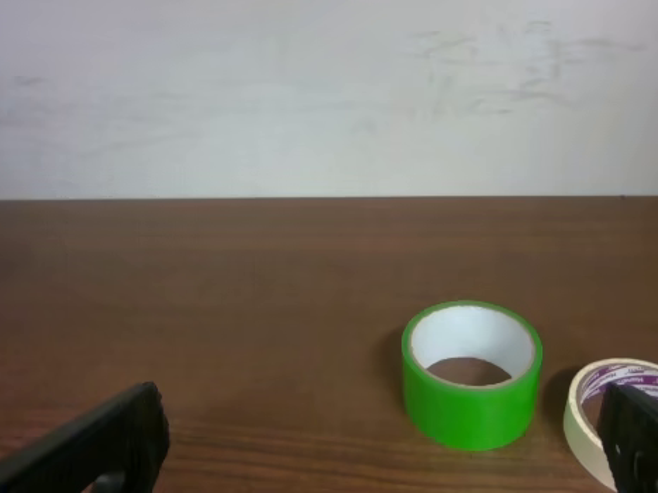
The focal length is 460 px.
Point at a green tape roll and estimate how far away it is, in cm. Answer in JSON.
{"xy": [472, 417], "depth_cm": 26.9}
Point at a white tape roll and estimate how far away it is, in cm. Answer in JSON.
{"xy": [651, 378], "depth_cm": 30.3}
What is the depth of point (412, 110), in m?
0.579
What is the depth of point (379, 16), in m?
0.529
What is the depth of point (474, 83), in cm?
55.6
